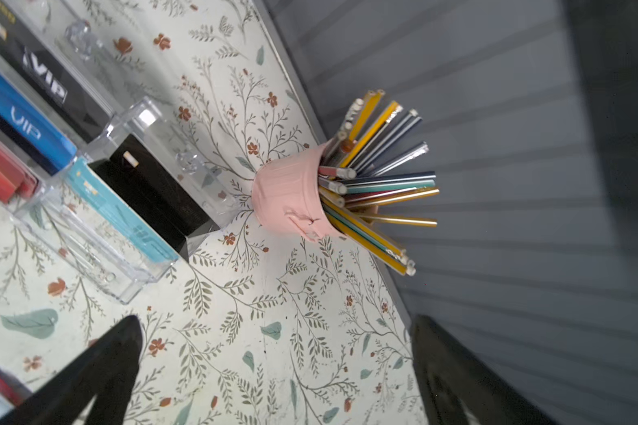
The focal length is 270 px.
> Give me the fingertip distance to the black plastic card at (x=9, y=36). Measure in inches.
8.3 in
> Give me the fingertip distance to the pink metal pencil cup at (x=286, y=197). Measure in inches.
7.4 in
